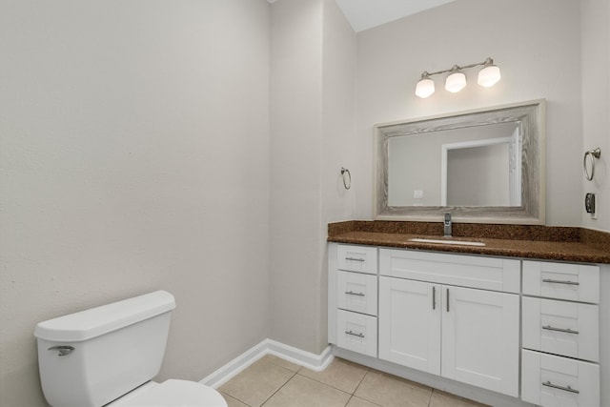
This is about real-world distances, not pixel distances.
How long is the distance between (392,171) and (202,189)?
1.52 m

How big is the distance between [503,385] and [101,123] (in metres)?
2.30

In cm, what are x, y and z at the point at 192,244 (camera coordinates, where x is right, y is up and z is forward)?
(-63, -23, 151)

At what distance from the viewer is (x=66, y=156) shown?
1.04 meters

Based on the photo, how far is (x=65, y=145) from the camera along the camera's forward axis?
1042 millimetres

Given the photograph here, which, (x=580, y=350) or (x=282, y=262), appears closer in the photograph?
(x=580, y=350)

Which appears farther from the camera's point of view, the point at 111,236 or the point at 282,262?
the point at 282,262

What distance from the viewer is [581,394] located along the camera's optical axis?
1.26m

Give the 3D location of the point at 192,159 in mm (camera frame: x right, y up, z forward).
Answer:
(-627, 243, 1510)

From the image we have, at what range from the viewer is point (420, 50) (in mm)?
2182

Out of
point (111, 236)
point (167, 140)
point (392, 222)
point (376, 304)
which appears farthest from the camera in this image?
point (392, 222)

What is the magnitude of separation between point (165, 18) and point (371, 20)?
5.48ft

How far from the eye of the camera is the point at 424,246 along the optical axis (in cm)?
160

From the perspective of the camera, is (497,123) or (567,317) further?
(497,123)

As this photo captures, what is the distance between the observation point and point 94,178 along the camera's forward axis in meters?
1.12

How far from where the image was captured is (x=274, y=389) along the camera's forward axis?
5.35ft

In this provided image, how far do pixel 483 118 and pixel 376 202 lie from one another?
3.21ft

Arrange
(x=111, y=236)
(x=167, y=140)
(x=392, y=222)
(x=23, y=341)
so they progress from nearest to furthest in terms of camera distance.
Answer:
(x=23, y=341), (x=111, y=236), (x=167, y=140), (x=392, y=222)

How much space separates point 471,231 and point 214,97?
6.46 feet

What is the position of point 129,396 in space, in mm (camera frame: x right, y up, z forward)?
(-662, -728, 1023)

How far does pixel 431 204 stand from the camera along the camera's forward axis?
214 centimetres

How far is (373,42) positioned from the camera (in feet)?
7.79

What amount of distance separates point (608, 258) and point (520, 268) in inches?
12.5
